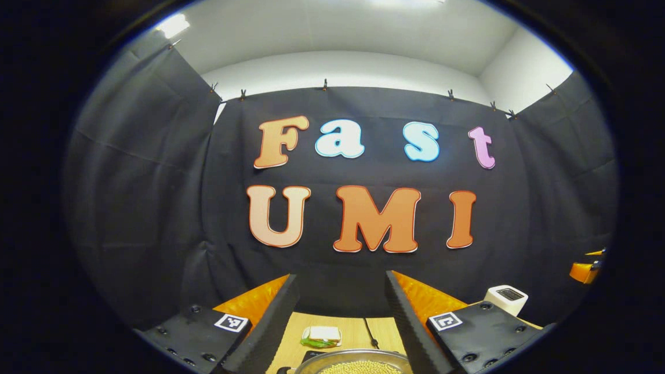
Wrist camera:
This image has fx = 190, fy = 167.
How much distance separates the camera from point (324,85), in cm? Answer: 98.0 centimeters.
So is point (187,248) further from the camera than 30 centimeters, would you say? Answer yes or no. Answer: Yes.
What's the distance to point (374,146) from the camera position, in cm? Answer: 81.6 centimeters.
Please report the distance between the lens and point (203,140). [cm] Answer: 81.4 centimeters.
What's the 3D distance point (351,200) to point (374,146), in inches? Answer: 12.0 inches.
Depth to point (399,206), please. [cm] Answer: 73.2 centimeters.
